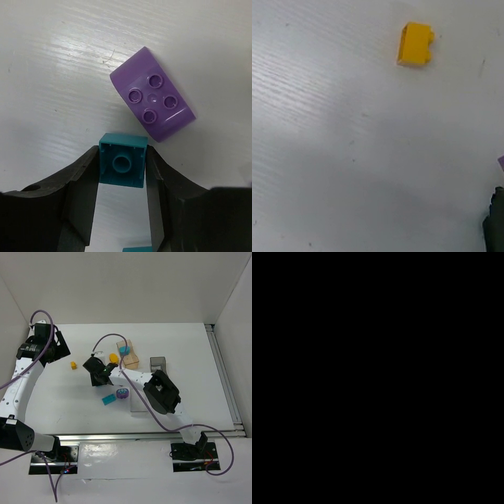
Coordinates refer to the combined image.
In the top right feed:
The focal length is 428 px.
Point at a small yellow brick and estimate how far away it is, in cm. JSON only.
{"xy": [414, 44], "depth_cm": 34.3}
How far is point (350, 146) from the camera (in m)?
0.37
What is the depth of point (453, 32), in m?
0.37
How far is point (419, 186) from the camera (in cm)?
38.3
